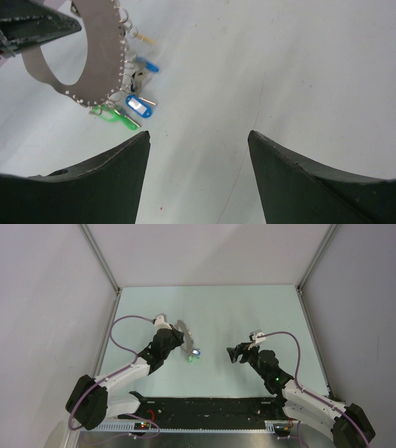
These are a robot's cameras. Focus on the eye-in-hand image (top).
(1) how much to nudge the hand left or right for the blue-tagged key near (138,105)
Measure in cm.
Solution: left 10.2 centimetres
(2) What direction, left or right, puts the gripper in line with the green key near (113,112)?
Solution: left
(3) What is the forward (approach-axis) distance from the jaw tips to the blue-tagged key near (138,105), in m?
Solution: 0.142 metres
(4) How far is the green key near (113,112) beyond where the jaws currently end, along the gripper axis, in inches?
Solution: 5.2 inches
